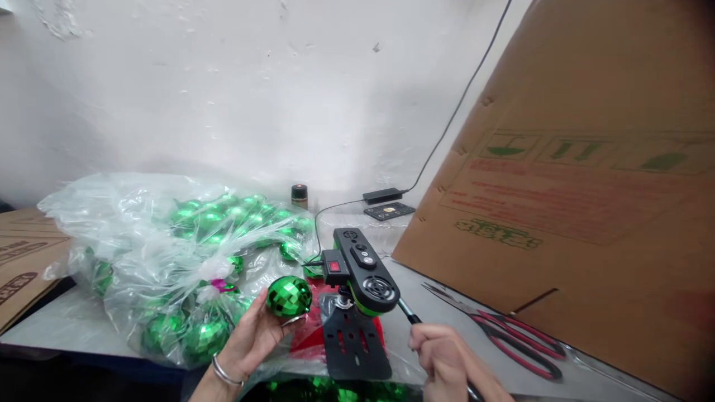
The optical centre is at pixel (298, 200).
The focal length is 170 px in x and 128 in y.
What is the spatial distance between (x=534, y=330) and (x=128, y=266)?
2.595ft

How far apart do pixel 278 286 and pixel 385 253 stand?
41.2cm

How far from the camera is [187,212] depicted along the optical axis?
18.05 inches

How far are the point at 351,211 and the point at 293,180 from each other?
312 mm

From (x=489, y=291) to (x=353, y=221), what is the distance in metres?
0.338

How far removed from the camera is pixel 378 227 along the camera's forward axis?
19.66 inches

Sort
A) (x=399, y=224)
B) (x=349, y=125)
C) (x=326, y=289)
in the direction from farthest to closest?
(x=349, y=125) > (x=399, y=224) > (x=326, y=289)

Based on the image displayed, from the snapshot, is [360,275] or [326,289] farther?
[326,289]

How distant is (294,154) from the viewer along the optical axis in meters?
0.689

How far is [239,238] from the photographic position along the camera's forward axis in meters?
0.416

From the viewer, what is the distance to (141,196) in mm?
373

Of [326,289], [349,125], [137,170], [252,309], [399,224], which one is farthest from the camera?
[137,170]

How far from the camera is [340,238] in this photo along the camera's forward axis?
0.980ft

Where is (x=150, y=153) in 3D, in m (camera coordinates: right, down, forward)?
(-0.568, -0.240, 0.672)

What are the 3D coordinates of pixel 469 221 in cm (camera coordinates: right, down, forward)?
(34.2, 5.3, 34.7)

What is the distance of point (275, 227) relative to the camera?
487 millimetres

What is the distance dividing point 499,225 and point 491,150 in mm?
177

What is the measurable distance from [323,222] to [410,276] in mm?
290

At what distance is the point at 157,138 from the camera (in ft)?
2.089

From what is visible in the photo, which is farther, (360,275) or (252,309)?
(252,309)

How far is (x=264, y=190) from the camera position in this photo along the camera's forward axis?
780mm

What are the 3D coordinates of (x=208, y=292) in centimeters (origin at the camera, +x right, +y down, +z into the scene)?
(-15.2, 20.6, 29.7)
